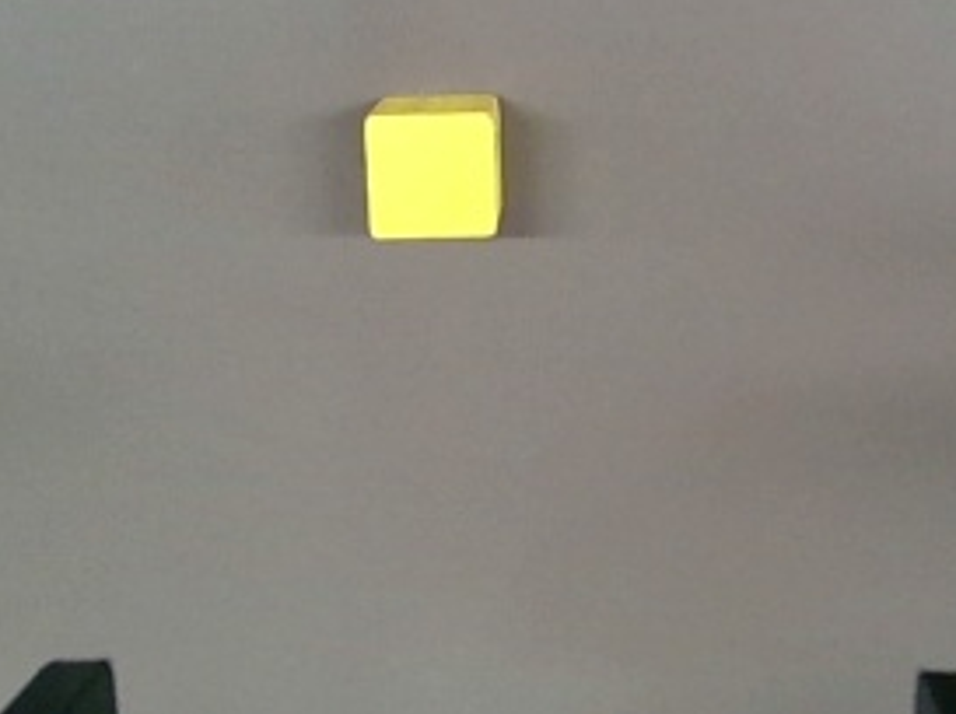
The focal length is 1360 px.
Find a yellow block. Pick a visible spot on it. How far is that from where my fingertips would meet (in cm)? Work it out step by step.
Where the fingertips would meet: pixel (528, 705), depth ≈ 16.4 cm
Yellow block: pixel (435, 145), depth ≈ 52.1 cm
Ahead = object depth − fingertip depth = 52.1 − 16.4 = 35.7 cm
Right of the fingertips ≈ -5.9 cm
Down from the fingertips ≈ -8.5 cm
Distance = √(ahead² + right² + down²) = √(35.7² + (-5.9)² + (-8.5)²) = 37.2 cm
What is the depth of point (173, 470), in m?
0.596
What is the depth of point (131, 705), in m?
0.622
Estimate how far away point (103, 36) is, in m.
0.553
